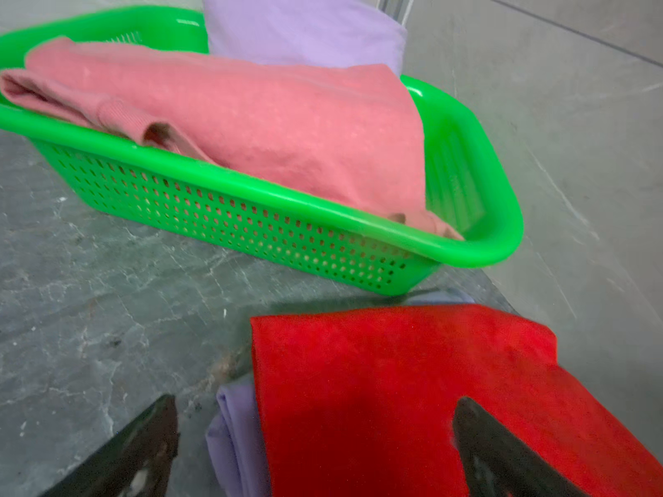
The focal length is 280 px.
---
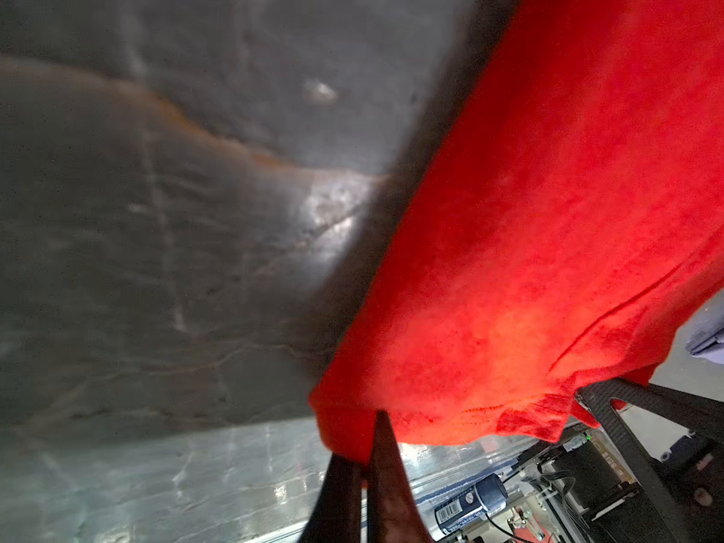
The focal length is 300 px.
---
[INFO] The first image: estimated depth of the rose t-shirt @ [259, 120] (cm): 18
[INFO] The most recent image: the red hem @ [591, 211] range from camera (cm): 5
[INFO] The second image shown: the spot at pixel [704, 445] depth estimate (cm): 15
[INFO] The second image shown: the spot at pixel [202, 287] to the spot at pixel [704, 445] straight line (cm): 23
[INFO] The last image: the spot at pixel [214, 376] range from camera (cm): 6
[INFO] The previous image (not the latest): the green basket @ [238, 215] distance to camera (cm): 19
